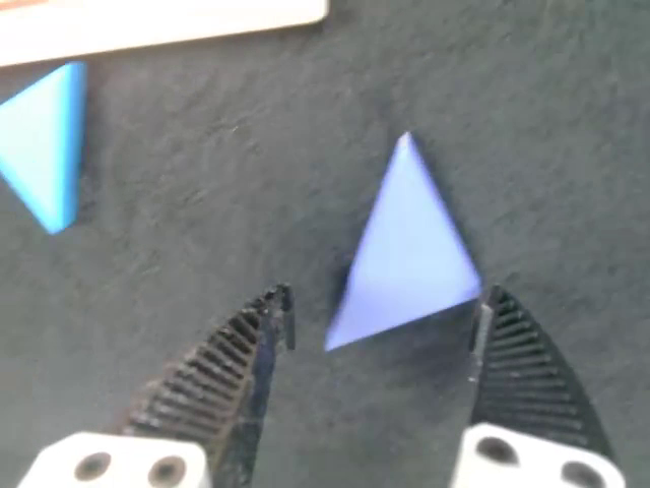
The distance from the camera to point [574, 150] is 11.9 centimeters.
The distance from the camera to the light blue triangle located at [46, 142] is 12.2 centimeters.
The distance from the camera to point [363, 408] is 17.0 centimeters.
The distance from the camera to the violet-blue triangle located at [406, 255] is 13.6 centimeters.
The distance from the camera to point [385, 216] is 13.1 centimeters.
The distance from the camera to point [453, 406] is 16.5 centimeters.
